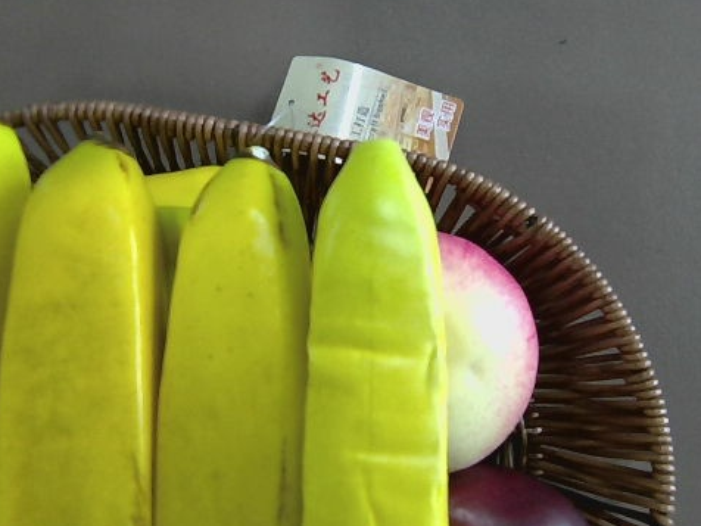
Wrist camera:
[request] Looking at this photo, would you say the spot at pixel (16, 124) is nearer to the camera than the spot at pixel (142, 426)? (yes/no)
[reply] no
[request] What is the distance between the camera and the spot at pixel (280, 227)?
[reply] 0.18 m
[request] What's the depth of the spot at pixel (343, 458) in this frame?
[reply] 0.15 m
[request] Looking at this photo, what's the depth of the spot at pixel (635, 296)?
[reply] 0.26 m
[request] How far off is the spot at pixel (16, 124) from the spot at pixel (280, 227)?
[reply] 0.12 m
